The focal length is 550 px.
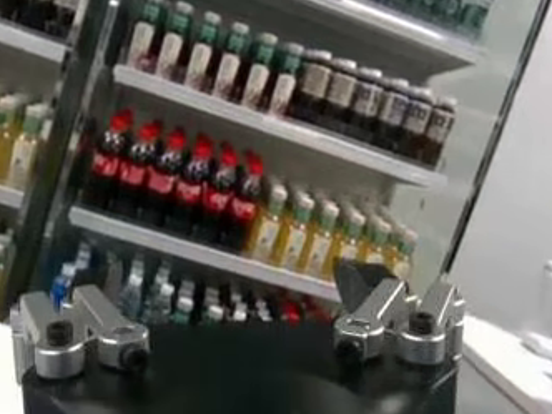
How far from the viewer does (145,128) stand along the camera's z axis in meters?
1.32

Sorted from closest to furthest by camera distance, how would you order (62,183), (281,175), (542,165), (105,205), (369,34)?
(62,183)
(105,205)
(369,34)
(281,175)
(542,165)

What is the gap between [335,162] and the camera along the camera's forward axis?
1740mm

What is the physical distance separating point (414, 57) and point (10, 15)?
1.07 metres

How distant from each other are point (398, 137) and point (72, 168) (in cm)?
82.6

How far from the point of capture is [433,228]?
1469mm

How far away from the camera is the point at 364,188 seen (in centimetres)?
178.6

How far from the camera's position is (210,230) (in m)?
1.39

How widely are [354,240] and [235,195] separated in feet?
1.11

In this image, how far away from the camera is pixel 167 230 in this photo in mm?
1346

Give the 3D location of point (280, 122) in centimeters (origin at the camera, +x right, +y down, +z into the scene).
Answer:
(0.8, -20.8, 134.8)

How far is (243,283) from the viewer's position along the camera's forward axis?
1.65 meters

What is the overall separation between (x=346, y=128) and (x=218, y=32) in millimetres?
408

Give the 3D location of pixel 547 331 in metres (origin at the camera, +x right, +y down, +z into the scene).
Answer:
(0.631, 0.289, 1.322)

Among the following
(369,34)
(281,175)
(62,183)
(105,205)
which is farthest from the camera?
(281,175)

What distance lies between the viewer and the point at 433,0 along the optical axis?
140.5cm

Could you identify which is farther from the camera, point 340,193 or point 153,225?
point 340,193

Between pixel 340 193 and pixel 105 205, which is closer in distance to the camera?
pixel 105 205

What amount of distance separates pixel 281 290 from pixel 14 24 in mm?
1016

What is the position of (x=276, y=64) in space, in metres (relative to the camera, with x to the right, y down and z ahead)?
(0.001, -0.357, 1.365)

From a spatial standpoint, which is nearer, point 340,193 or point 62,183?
point 62,183

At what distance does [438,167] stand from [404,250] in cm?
24.1

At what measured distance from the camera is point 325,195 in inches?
62.55
